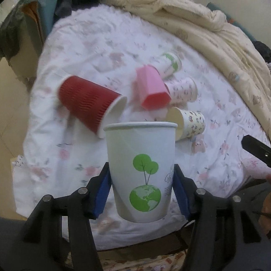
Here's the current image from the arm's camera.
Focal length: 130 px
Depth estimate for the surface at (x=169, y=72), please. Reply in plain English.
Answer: The distance between the lens and the surface at (x=169, y=72) is 11.6 inches.
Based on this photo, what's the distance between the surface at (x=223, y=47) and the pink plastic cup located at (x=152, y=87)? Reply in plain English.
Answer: distance from the surface at (x=223, y=47) to the pink plastic cup located at (x=152, y=87) is roughly 21.1 inches
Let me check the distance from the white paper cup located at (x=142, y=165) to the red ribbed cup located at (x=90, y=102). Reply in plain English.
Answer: In the real scene, the white paper cup located at (x=142, y=165) and the red ribbed cup located at (x=90, y=102) are separated by 5.6 inches, point to point.
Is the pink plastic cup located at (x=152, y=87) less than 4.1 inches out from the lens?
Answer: nope
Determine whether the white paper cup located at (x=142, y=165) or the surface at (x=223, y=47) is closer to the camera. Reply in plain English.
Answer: The white paper cup located at (x=142, y=165) and the surface at (x=223, y=47) differ in depth, and the closer of them is the white paper cup located at (x=142, y=165).
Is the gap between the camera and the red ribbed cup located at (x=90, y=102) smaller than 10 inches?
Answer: yep
